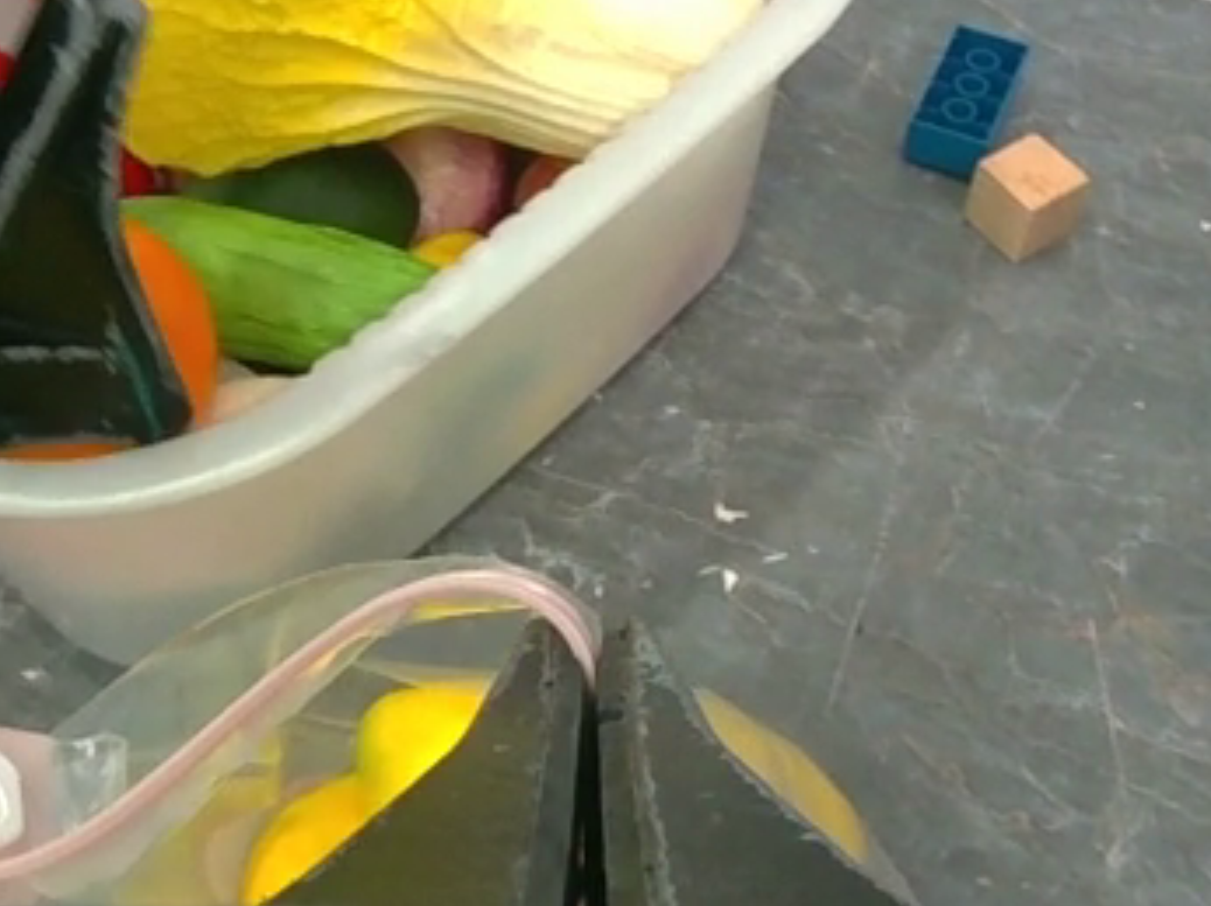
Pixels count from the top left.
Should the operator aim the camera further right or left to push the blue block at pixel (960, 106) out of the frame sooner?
left

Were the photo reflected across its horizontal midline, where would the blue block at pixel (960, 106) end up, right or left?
right

